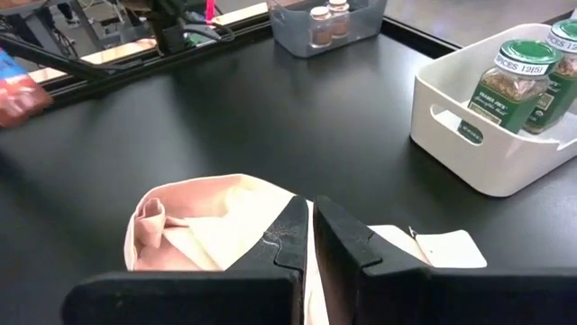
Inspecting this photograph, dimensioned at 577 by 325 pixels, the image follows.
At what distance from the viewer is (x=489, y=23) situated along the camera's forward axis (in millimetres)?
2296

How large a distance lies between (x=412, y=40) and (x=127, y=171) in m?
0.488

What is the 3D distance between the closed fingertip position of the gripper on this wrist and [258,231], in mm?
150

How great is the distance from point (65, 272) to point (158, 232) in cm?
11.6

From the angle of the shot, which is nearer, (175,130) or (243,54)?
(175,130)

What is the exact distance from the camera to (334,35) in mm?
506

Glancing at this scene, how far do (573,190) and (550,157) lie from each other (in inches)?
2.68

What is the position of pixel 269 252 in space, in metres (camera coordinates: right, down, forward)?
(-0.004, 0.021, 0.065)

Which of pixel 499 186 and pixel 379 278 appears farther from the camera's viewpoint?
pixel 499 186

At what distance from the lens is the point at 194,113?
0.432 metres

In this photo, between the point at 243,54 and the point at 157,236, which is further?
the point at 243,54

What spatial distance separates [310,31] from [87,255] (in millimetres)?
436

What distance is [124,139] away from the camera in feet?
1.334

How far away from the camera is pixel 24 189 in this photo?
0.360 m

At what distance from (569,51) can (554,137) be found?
0.098 meters

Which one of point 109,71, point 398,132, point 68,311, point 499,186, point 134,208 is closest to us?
point 68,311

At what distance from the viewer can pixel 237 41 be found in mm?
575

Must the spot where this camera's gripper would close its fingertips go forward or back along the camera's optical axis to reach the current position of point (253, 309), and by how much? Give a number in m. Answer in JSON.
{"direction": "back", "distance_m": 0.074}

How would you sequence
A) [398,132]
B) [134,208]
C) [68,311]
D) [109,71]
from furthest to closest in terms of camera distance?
[109,71]
[398,132]
[134,208]
[68,311]

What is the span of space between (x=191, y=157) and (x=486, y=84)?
1.079 feet

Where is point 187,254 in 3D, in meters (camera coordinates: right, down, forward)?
(-0.083, 0.080, 0.246)

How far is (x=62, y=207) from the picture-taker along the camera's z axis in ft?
1.087

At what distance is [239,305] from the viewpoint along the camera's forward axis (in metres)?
0.035

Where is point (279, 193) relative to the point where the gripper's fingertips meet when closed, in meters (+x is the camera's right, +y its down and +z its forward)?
(-0.018, 0.016, 0.192)

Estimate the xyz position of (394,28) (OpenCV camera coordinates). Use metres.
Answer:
(0.195, -0.237, 0.528)

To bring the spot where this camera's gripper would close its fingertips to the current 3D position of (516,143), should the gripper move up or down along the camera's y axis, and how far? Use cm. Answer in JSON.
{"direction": "up", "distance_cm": 3.0}

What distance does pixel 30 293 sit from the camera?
0.263 m
